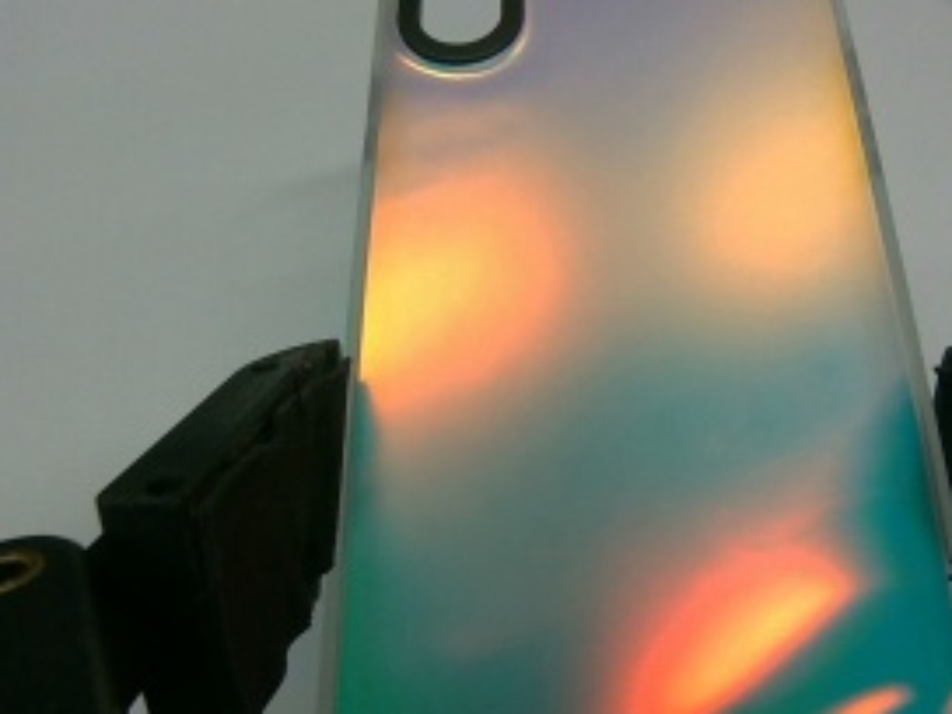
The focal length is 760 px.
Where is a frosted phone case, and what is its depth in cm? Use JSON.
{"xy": [645, 607], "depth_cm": 7.7}
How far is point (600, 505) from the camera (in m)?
0.080
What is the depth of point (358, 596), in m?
0.079
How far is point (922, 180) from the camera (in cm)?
19.5
